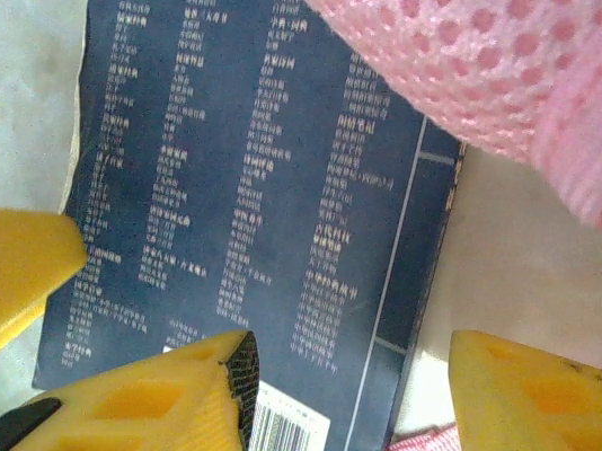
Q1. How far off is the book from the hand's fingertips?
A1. 5.9 centimeters

